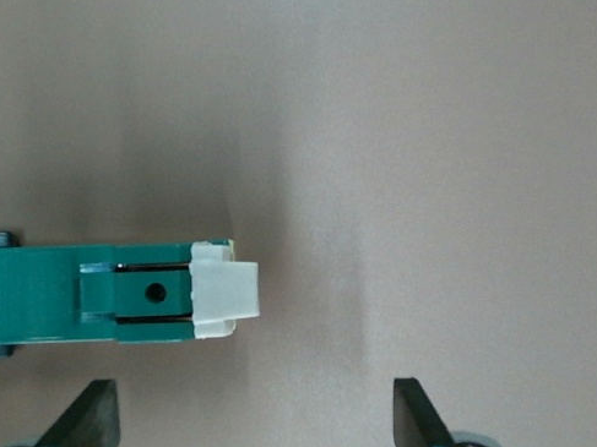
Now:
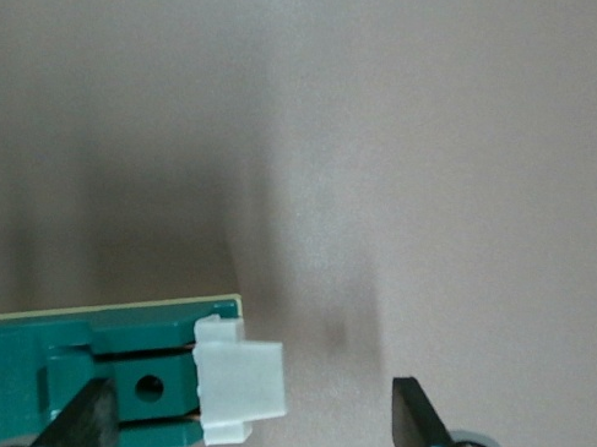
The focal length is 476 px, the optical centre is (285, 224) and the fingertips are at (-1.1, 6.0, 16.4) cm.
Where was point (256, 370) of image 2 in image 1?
[236, 281]
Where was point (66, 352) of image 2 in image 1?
[95, 266]
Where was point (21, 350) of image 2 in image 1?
[61, 265]
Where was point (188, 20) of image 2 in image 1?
[204, 20]
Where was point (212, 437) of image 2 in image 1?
[201, 332]
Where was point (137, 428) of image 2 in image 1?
[145, 323]
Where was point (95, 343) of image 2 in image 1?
[116, 259]
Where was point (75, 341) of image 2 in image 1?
[101, 259]
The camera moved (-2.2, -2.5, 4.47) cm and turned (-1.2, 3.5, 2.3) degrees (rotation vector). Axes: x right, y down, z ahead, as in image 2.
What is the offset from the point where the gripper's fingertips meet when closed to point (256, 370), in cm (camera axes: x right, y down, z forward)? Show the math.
Same point in image 1: (236, 281)
Lens distortion: small
Corrected for the turn = (236, 281) rotated by (1.2, -3.5, -2.3) degrees = (209, 274)
Shift in y = 274 - 370 = -96 px
Pixels from centre = 274 - 224 = 50 px
Depth = (focal length * move down - pixels from centre * move ahead) / shift = (476 * (-2.5) - 50 * 4.47) / (-96) = (-1190 - 223.5) / (-96) = -1413.5 / (-96) = 14.7 cm
Right of the camera = (x - centre x) * depth / focal length = (256 - 285) * 14.7 / 476 = -0.9 cm
Down from the camera = (y - centre y) * depth / focal length = (370 - 224) * 14.7 / 476 = 4.5 cm
From the fingertips = (right, down, depth) - fingertips = (-0.9, 4.5, 14.7) - (-1.1, 6.0, 16.4) = (0.2, -1.5, -1.7) cm
Between the fingers? maybe
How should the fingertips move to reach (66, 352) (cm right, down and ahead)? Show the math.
Same point in image 1: (95, 266)
Lens distortion: small
Corrected for the turn = (95, 266) rotated by (1.2, -3.5, -2.3) degrees = (63, 265)
Shift in y = 265 - 352 = -87 px
Pixels from centre = 265 - 224 = 41 px
Depth = (focal length * move down - pixels from centre * move ahead) / shift = (476 * (-2.5) - 41 * 4.47) / (-87) = (-1190 - 183.27) / (-87) = -1373.27 / (-87) = 15.8 cm
Right of the camera = (x - centre x) * depth / focal length = (66 - 285) * 15.8 / 476 = -7.3 cm
Down from the camera = (y - centre y) * depth / focal length = (352 - 224) * 15.8 / 476 = 4.2 cm
From the fingertips = (right, down, depth) - fingertips = (-7.3, 4.2, 15.8) - (-1.1, 6.0, 16.4) = (-6.2, -1.8, -0.6) cm
Between the fingers? no
